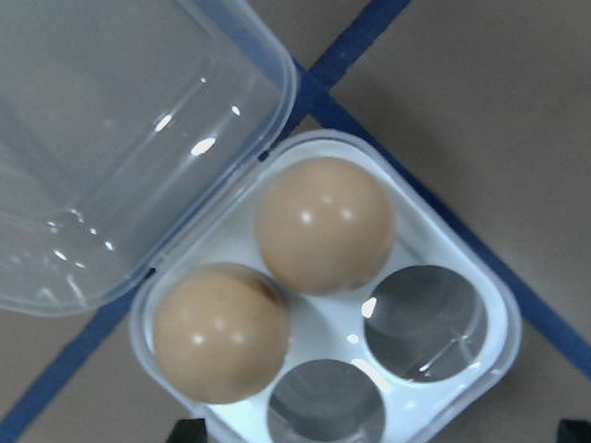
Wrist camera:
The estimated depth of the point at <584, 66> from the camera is 20.2 centimetres.
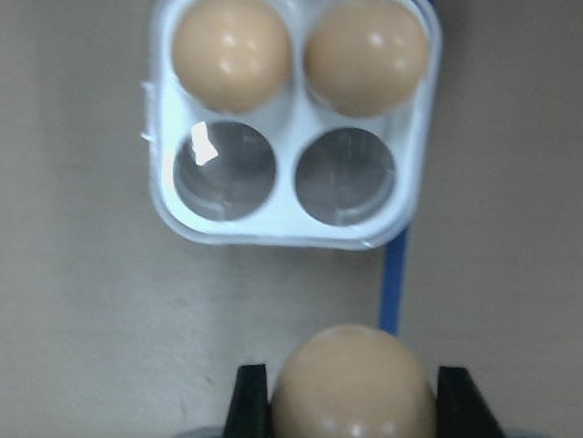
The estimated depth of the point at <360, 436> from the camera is 13.1 centimetres.
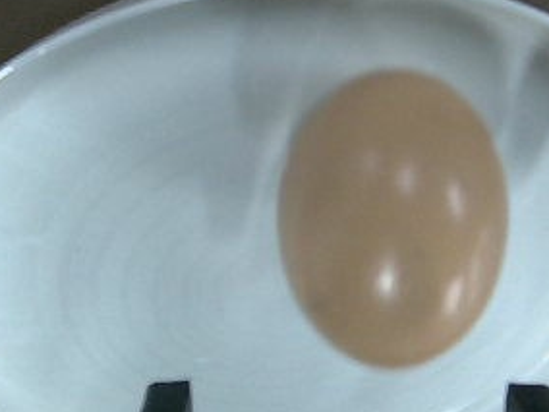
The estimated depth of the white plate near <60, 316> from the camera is 21.2 centimetres.
